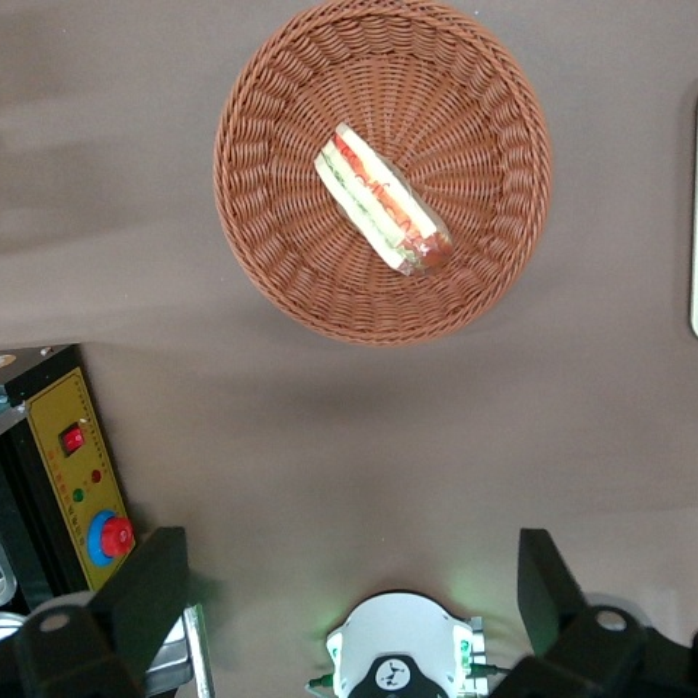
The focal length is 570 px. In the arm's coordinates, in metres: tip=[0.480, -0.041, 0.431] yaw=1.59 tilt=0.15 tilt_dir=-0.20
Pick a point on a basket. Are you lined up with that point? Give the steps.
Basket: at (281, 231)
Spot straight below the gripper: (397, 278)
Error right in the picture: about -0.112 m
Error up in the picture: about 0.046 m
Picture right, in the arm's axes = (cos(yaw), sin(yaw)) = (cos(1.59), sin(1.59)) = (-0.019, 1.000)
Picture up, in the arm's axes = (-sin(yaw), cos(yaw)) = (-1.000, -0.019)
Move = error right * picture right + error up * picture up = -0.112 * (-0.019, 1.000) + 0.046 * (-1.000, -0.019) = (-0.044, -0.113) m
New position = tip + move = (0.480, -0.041) + (-0.044, -0.113) = (0.436, -0.154) m
Distance to move = sqrt((-0.044)^2 + (-0.113)^2) = 0.121 m
Lined up (within 0.02 m)? 0.121 >= 0.02, so no
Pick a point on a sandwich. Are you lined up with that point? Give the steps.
Sandwich: at (383, 199)
Spot straight below the gripper: (397, 278)
Error right in the picture: about -0.008 m
Error up in the picture: about 0.079 m
Picture right, in the arm's axes = (cos(yaw), sin(yaw)) = (cos(1.59), sin(1.59)) = (-0.019, 1.000)
Picture up, in the arm's axes = (-sin(yaw), cos(yaw)) = (-1.000, -0.019)
Move = error right * picture right + error up * picture up = -0.008 * (-0.019, 1.000) + 0.079 * (-1.000, -0.019) = (-0.079, -0.010) m
New position = tip + move = (0.480, -0.041) + (-0.079, -0.010) = (0.401, -0.051) m
Distance to move = sqrt((-0.079)^2 + (-0.010)^2) = 0.080 m
Lined up (within 0.02 m)? 0.080 >= 0.02, so no
